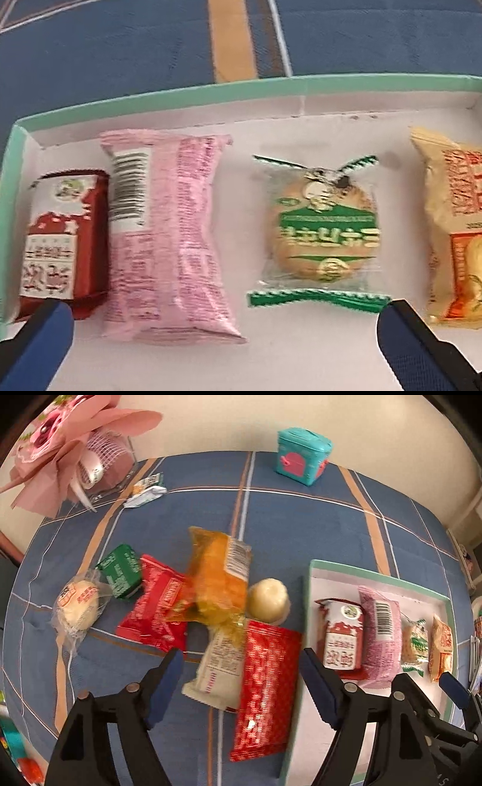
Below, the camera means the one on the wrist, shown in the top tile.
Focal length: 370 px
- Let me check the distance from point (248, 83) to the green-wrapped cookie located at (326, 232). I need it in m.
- 0.085 metres
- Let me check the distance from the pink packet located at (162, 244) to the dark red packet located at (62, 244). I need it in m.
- 0.055 metres
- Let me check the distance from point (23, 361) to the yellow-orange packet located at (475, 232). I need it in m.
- 0.178 metres
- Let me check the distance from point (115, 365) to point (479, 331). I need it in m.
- 0.189 metres
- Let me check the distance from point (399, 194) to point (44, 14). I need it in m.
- 0.312 metres
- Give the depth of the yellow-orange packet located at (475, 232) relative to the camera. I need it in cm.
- 14.6 centimetres
